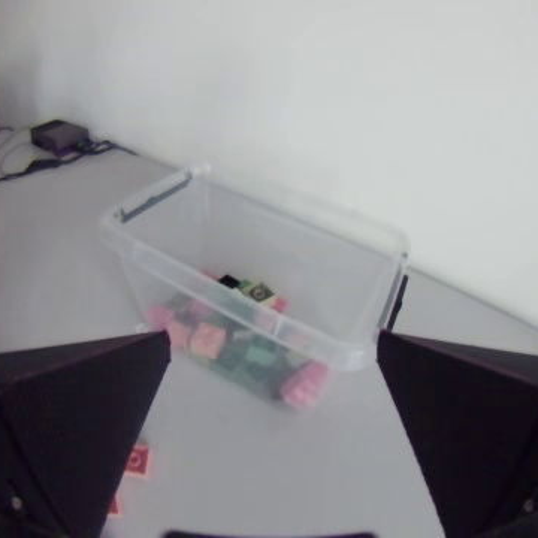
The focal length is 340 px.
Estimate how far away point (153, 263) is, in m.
0.277
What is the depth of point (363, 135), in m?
0.541
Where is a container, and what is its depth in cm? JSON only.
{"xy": [206, 230], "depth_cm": 46.7}
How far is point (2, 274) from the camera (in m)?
0.445
